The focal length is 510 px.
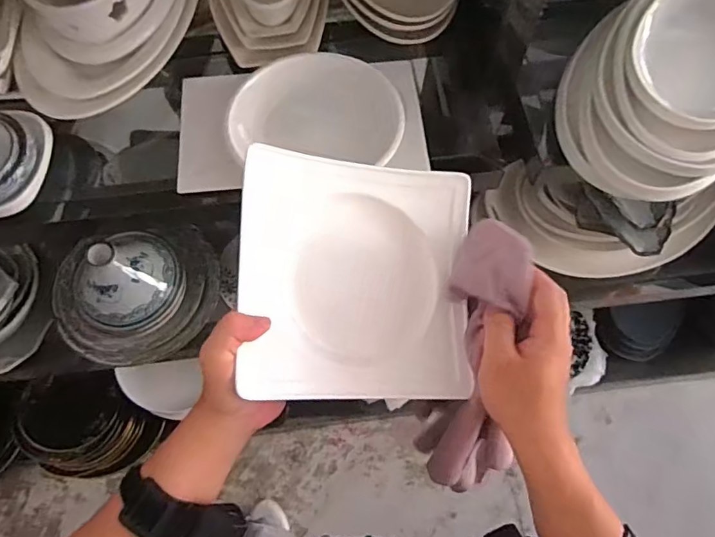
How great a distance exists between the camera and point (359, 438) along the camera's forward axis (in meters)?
1.524

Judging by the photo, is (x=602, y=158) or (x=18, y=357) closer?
(x=602, y=158)

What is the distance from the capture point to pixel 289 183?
432mm

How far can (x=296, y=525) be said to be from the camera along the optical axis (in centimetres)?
145.8

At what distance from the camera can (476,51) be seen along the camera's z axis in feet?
2.730

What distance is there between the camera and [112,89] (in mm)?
763

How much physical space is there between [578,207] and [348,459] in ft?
3.201

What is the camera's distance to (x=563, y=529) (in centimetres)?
38.1

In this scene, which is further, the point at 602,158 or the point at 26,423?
the point at 26,423

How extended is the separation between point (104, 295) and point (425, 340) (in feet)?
2.207

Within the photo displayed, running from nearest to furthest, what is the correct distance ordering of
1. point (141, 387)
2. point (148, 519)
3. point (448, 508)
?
1. point (148, 519)
2. point (141, 387)
3. point (448, 508)

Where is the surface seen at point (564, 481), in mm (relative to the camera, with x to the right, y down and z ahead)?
(154, 159, 379)

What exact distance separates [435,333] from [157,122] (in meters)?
1.080

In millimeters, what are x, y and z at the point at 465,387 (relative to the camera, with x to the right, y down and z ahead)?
(92, 103, 437)

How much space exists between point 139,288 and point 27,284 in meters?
0.248

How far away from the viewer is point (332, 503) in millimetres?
1476

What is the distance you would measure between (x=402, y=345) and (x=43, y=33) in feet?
2.397

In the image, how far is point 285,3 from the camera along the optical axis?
801mm

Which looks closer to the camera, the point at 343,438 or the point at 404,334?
the point at 404,334

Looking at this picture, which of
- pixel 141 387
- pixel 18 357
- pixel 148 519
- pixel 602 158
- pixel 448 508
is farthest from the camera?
pixel 448 508

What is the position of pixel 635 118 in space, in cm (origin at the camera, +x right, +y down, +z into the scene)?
(37.2, -20.0, 69.9)

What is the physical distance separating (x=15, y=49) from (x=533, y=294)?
81.7cm

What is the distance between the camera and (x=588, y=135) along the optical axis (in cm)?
73.2
